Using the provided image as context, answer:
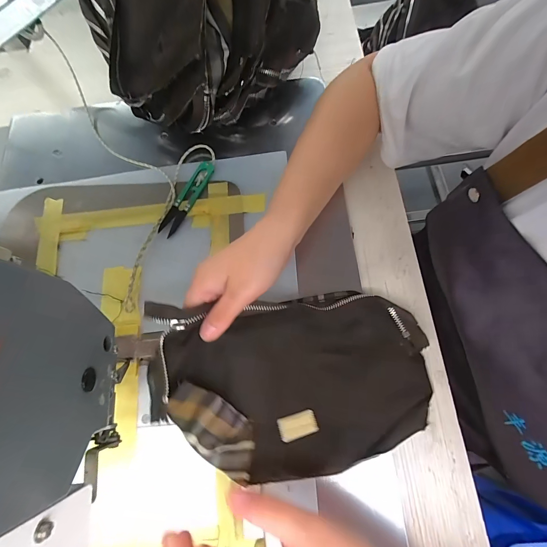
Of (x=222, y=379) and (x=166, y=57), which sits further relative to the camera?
(x=166, y=57)

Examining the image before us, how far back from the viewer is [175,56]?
28.2 centimetres

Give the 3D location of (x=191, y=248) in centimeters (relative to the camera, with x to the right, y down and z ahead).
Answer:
(-9.7, -2.9, 34.1)

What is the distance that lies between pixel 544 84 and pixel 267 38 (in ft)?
0.912

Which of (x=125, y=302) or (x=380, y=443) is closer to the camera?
(x=380, y=443)

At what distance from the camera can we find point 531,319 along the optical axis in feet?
0.701

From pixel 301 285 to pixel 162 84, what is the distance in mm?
328

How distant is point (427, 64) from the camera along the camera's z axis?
0.250 m

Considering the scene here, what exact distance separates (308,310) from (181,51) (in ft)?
0.923

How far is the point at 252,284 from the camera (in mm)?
233

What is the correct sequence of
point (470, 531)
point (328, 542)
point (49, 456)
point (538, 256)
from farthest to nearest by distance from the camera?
point (470, 531), point (538, 256), point (328, 542), point (49, 456)

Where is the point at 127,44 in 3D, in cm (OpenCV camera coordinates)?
(-16.8, -26.3, 33.3)

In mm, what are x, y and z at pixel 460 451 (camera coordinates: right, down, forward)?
(174, 167, 270)

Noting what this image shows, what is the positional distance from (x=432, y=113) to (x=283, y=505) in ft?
1.116

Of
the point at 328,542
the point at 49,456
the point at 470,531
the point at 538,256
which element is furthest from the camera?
the point at 470,531

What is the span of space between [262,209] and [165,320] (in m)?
0.180

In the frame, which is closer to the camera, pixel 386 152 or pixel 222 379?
pixel 222 379

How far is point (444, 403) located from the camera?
28.3 cm

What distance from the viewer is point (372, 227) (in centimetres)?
34.3

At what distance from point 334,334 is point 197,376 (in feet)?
0.438

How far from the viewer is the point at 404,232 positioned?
0.343 metres

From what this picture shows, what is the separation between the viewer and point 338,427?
26.4 centimetres

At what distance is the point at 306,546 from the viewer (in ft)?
0.549
